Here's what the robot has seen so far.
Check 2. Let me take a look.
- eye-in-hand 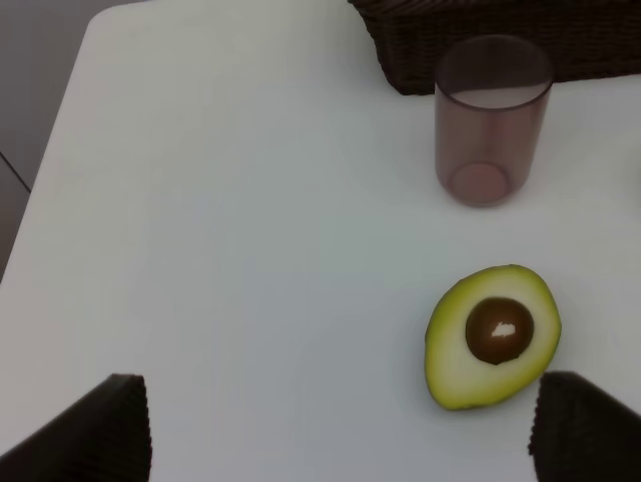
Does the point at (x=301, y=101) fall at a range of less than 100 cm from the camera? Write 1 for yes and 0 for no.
1
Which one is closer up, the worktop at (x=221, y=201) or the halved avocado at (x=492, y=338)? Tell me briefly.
The halved avocado is nearer.
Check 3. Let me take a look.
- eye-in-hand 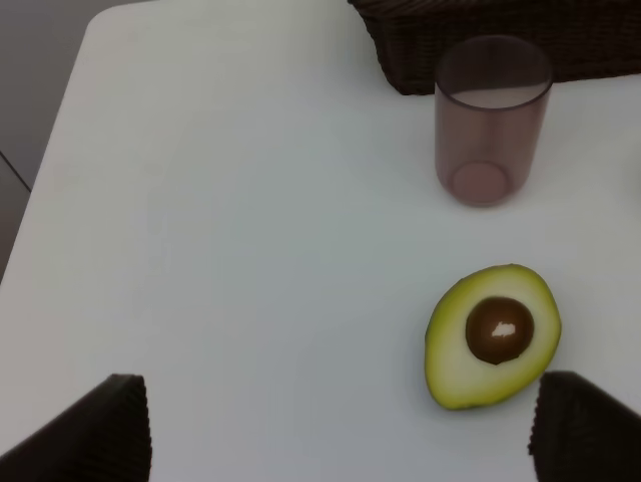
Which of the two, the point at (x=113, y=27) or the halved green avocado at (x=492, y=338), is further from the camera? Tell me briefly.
I'd go with the point at (x=113, y=27).
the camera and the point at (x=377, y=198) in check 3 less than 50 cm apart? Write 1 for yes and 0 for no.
1
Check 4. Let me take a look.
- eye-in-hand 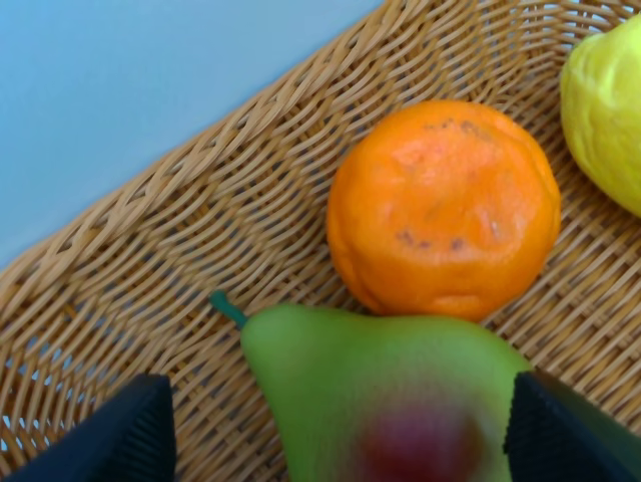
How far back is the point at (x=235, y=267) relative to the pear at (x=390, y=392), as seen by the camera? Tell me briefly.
It's 6.2 cm farther away.
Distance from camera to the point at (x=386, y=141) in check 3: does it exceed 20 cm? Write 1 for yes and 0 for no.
1
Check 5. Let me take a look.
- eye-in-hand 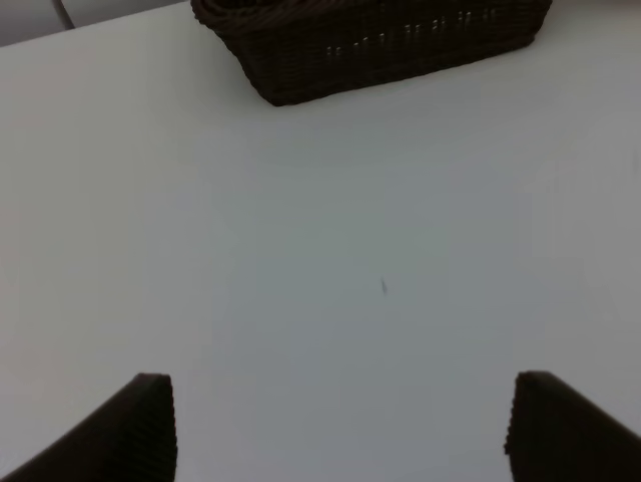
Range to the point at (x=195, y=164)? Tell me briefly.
It's 48.2 cm away.
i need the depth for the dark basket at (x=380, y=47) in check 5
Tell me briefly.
Close to 46.9 cm.
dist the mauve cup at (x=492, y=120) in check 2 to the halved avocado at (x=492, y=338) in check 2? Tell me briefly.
11.1 cm
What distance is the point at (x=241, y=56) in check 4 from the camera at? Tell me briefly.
About 18.3 cm.
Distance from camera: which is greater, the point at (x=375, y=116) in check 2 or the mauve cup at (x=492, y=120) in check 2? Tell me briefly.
The point at (x=375, y=116) in check 2 is further away.
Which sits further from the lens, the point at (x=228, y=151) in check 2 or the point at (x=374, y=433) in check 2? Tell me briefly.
That's the point at (x=228, y=151) in check 2.
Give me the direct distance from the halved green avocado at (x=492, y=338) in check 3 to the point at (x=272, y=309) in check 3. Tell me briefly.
13.2 cm or so.
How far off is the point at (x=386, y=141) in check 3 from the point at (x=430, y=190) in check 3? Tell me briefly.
I get 5.4 cm.
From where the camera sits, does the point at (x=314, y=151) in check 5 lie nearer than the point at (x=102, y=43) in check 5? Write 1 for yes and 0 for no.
1
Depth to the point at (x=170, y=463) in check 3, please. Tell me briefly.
Estimated at 31.7 cm.
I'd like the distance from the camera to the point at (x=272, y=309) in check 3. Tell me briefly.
Roughly 36.1 cm.
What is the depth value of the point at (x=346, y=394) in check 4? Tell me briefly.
It's roughly 15.3 cm from the lens.
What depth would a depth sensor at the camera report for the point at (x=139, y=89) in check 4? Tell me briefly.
Approximately 17.0 cm.
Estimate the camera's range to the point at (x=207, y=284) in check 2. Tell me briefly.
37.5 cm, roughly.
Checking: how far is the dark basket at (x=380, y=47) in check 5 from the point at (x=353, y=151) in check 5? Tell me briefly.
My estimate is 8.3 cm.
